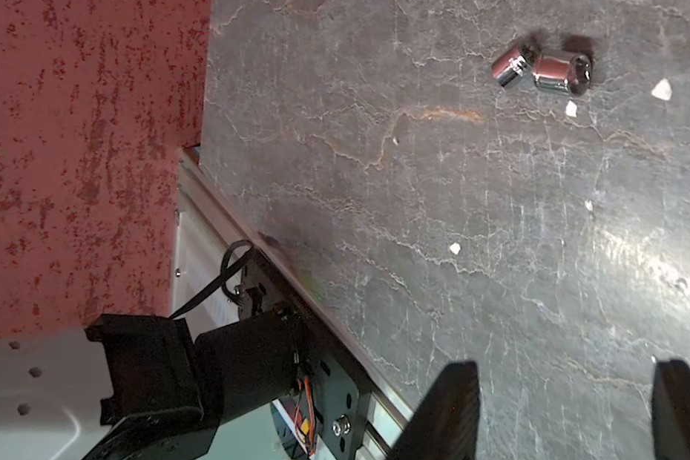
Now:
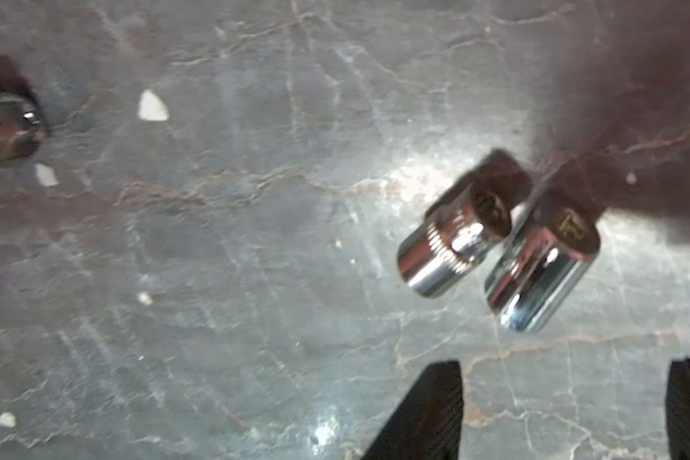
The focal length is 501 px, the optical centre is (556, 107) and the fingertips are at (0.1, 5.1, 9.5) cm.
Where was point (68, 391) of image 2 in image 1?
[503, 246]
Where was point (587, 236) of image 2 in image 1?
out of view
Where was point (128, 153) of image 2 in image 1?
[631, 112]
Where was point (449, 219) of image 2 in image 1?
out of view
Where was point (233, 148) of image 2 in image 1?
out of view
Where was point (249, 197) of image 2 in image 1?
out of view
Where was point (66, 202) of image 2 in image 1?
[574, 129]
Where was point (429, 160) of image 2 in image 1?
out of view
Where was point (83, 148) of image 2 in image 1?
[604, 100]
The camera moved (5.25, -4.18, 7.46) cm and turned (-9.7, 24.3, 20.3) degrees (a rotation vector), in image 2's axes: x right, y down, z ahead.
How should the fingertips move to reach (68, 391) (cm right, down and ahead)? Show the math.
Match in image 1: (503, 246)
Lens distortion: small
With the camera's turn undone = (503, 246) rotated by (9.7, -24.3, -20.3) degrees = (319, 220)
Shift in x = 319 - 68 = 251 px
Pixels from centre = 319 - 556 = -237 px
Depth = (focal length · move right - pixels from centre · move ahead) / shift = (501 · 5.25 - (-237) · 7.46) / 251 = (2630.25 - (-1768.02)) / 251 = 4398.27 / 251 = 17.5 cm
Right of the camera ≈ -17.1 cm
Down from the camera ≈ 9.3 cm
Offset = (right, down, depth) - fingertips = (-17.1, 9.3, 17.5) - (0.1, 5.1, 9.5) = (-17.2, 4.2, 8.0) cm
Between the fingers? no
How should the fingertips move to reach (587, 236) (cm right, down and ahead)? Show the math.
Match in image 1: out of view, so can't triangulate
Depth by eye ≈ 11.4 cm
Right of the camera ≈ 0.7 cm
Down from the camera ≈ 2.7 cm
Offset = (right, down, depth) - fingertips = (0.7, 2.7, 11.4) - (0.1, 5.1, 9.5) = (0.6, -2.4, 1.9) cm
Between the fingers? no
